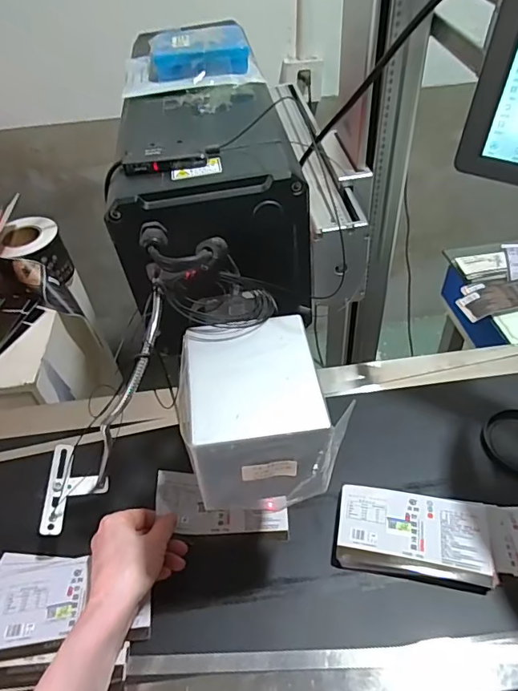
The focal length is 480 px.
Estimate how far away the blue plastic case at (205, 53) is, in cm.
56.0
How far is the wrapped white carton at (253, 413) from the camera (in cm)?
37.8
